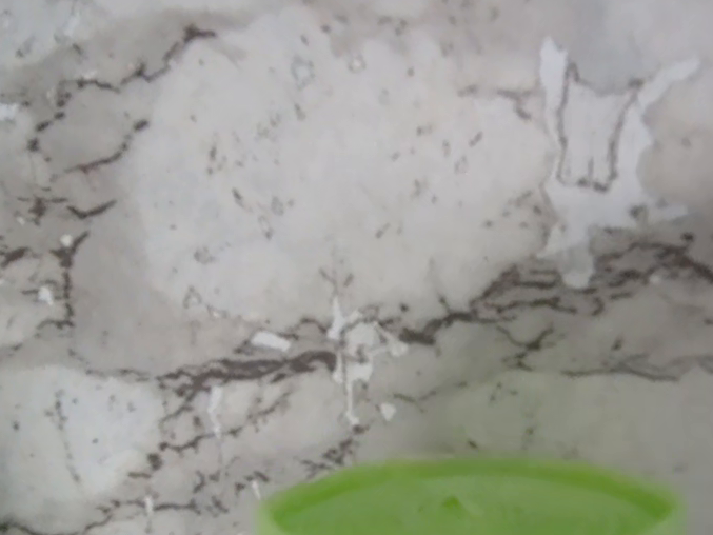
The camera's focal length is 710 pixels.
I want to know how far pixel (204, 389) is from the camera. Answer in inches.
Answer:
4.6
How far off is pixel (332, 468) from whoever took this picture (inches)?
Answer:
4.3
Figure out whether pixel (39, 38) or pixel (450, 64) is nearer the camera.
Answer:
pixel (450, 64)
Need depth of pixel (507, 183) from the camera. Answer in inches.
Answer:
4.0
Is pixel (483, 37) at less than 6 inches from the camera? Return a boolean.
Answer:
true
